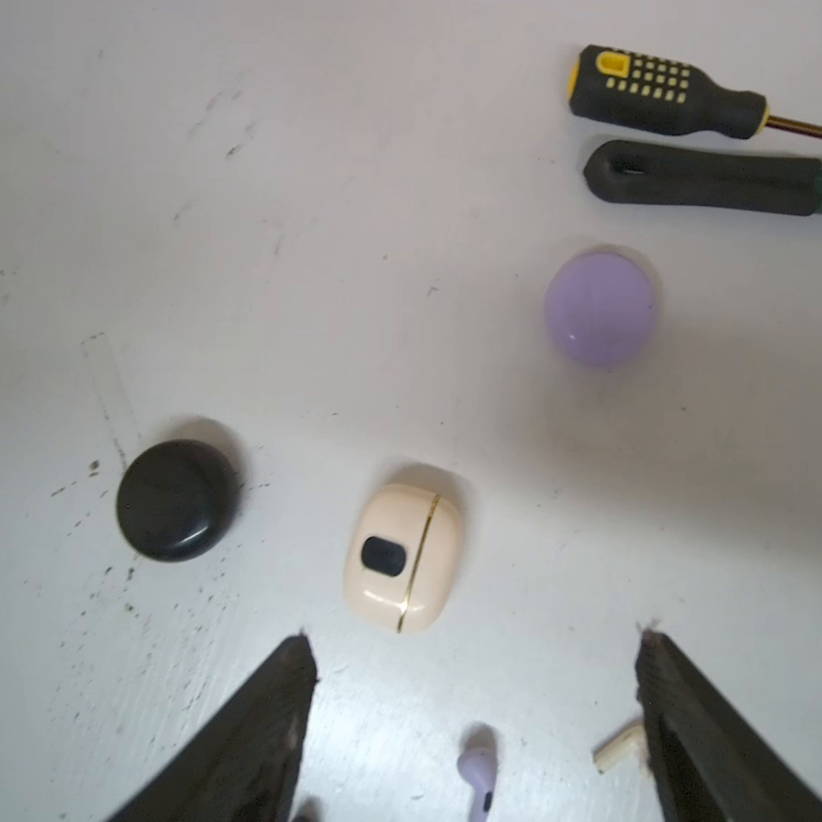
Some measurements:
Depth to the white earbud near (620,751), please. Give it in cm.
Somewhere near 19.1 cm.
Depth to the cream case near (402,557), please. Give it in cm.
Somewhere near 18.6 cm.
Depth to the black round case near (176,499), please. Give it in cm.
Somewhere near 19.4 cm.
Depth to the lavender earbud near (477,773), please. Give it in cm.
Somewhere near 18.5 cm.
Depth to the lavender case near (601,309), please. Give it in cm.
Somewhere near 20.3 cm.
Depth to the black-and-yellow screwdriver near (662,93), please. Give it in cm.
Somewhere near 21.0 cm.
